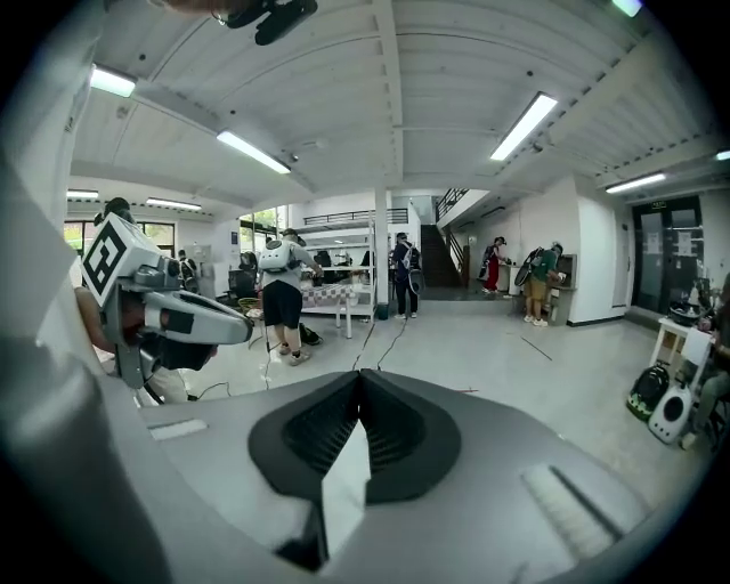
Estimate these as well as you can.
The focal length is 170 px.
**Question:** Please identify which of the hall at (x=281, y=300) and the spot at (x=252, y=180) is nearest the camera.
**Answer:** The hall at (x=281, y=300).

**Question:** From the spot at (x=495, y=329), how far is the hall at (x=281, y=300), in feet?
**Answer:** ~10.3ft.

**Question:** Which of these is closer to the viewer: the spot at (x=218, y=362) or the spot at (x=280, y=153)?
**Answer:** The spot at (x=218, y=362).

**Question:** please estimate depth for the spot at (x=453, y=135)
(Unit: feet)
**Answer:** ~5.5ft.

**Question:** I'm trying to tell which is farther from the camera, the spot at (x=467, y=381) or the spot at (x=274, y=337).
**Answer:** The spot at (x=274, y=337).

